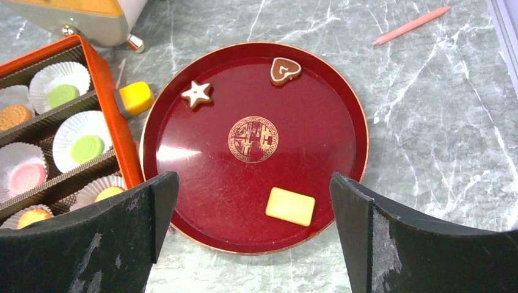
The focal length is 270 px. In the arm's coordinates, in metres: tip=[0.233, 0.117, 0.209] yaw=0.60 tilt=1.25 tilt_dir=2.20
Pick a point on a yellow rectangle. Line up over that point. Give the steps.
Yellow rectangle: at (290, 206)
Going straight down, the gripper lands at: (277, 217)
Offset right in the picture ≈ 0.017 m
Offset up in the picture ≈ 0.014 m
Picture right, in the arm's axes = (cos(yaw), sin(yaw)) = (cos(0.60), sin(0.60)) = (0.825, 0.565)
Picture up, in the arm's axes = (-sin(yaw), cos(yaw)) = (-0.565, 0.825)
Move = offset right × picture right + offset up × picture up = 0.017 × (0.825, 0.565) + 0.014 × (-0.565, 0.825) = (0.006, 0.021) m
Goal = tip + move = (0.233, 0.117) + (0.006, 0.021) = (0.239, 0.138) m
Length of the move = √(0.006² + 0.021²) = 0.022 m
Lined up before the move (within 0.02 m)? 0.022 ≥ 0.02, so no
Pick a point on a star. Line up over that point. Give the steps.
Star: at (196, 94)
Going straight down, the gripper lands at: (277, 217)
Offset right in the picture ≈ -0.115 m
Offset up in the picture ≈ 0.178 m
Picture right, in the arm's axes = (cos(yaw), sin(yaw)) = (cos(0.60), sin(0.60)) = (0.825, 0.565)
Picture up, in the arm's axes = (-sin(yaw), cos(yaw)) = (-0.565, 0.825)
Move = offset right × picture right + offset up × picture up = -0.115 × (0.825, 0.565) + 0.178 × (-0.565, 0.825) = (-0.195, 0.082) m
Goal = tip + move = (0.233, 0.117) + (-0.195, 0.082) = (0.038, 0.199) m
Length of the move = √((-0.195)² + 0.082²) = 0.212 m
Lined up before the move (within 0.02 m)? 0.212 ≥ 0.02, so no
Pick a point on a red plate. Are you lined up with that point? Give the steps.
Red plate: at (308, 114)
Going straight down, the gripper lands at: (277, 217)
Offset right in the picture ≈ 0.047 m
Offset up in the picture ≈ 0.143 m
Picture right, in the arm's axes = (cos(yaw), sin(yaw)) = (cos(0.60), sin(0.60)) = (0.825, 0.565)
Picture up, in the arm's axes = (-sin(yaw), cos(yaw)) = (-0.565, 0.825)
Move = offset right × picture right + offset up × picture up = 0.047 × (0.825, 0.565) + 0.143 × (-0.565, 0.825) = (-0.042, 0.145) m
Goal = tip + move = (0.233, 0.117) + (-0.042, 0.145) = (0.191, 0.262) m
Length of the move = √((-0.042)² + 0.145²) = 0.151 m
Lined up (within 0.02 m)? 0.151 ≥ 0.02, so no
